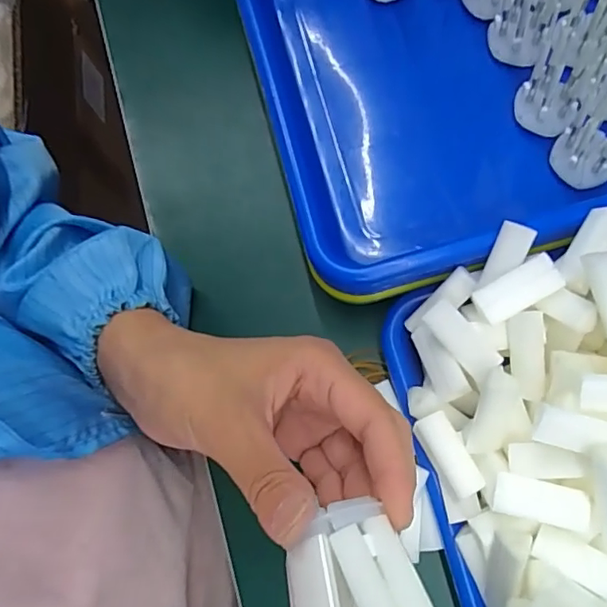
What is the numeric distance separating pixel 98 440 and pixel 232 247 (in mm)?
573

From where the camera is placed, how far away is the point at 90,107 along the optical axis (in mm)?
744

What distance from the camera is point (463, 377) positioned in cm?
26.8

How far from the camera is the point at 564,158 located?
30.6 centimetres

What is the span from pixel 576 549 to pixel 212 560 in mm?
221

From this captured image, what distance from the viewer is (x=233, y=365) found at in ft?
0.769

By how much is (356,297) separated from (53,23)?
62.8 centimetres

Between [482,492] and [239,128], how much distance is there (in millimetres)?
575

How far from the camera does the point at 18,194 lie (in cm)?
35.4

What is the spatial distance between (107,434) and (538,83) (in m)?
0.303

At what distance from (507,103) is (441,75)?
49mm

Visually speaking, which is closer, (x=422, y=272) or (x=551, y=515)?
(x=551, y=515)

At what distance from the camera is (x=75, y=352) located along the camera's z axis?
28.4cm

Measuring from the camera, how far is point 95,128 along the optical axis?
2.456 ft

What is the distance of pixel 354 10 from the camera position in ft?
1.240

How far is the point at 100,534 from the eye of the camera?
24.7cm

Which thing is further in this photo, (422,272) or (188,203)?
(188,203)

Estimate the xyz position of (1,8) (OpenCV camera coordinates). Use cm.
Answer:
(-24.2, -24.6, 52.8)

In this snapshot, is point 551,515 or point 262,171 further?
point 262,171

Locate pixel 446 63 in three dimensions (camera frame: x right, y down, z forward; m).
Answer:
(0.098, -0.159, 0.354)

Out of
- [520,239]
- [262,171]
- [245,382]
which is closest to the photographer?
[245,382]

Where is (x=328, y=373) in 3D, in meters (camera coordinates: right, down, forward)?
(0.013, 0.029, 0.224)

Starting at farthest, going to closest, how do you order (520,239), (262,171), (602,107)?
(262,171) > (602,107) > (520,239)
